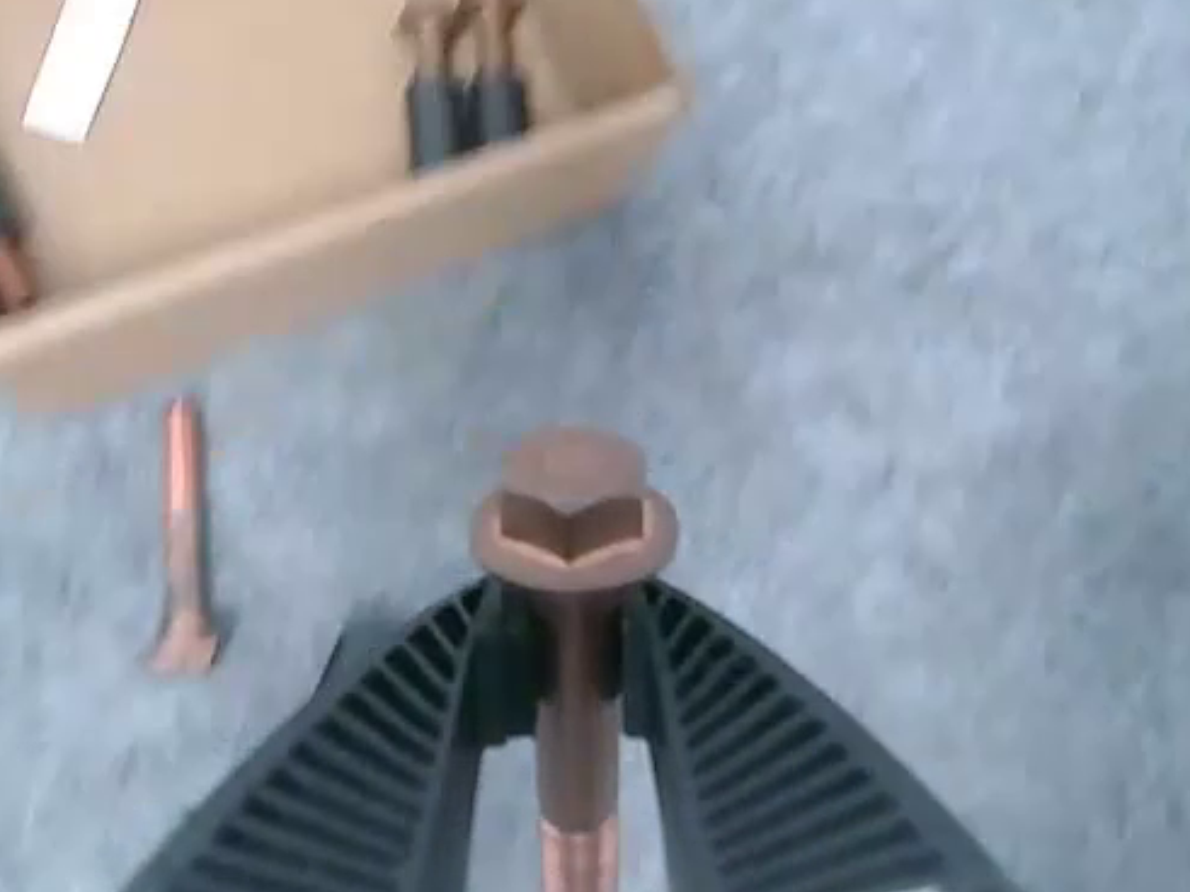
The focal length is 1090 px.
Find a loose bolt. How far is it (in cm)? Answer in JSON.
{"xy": [182, 534], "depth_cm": 29.9}
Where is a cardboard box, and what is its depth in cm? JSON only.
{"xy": [321, 248], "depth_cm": 26.3}
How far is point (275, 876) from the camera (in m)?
0.083
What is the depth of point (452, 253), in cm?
31.7
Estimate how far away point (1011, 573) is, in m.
0.358
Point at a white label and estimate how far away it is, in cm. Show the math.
Pixel: (83, 20)
Endpoints: (50, 40), (116, 64)
Apparent size = √((116 − 50)² + (64 − 40)²) = 70 px
Physical size ≈ 1.9 cm
Depth = focal length × physical size / apparent size = 1090 × 1.9 / 70 = 29.6 cm
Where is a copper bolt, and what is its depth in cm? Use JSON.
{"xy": [570, 539], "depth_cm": 11.9}
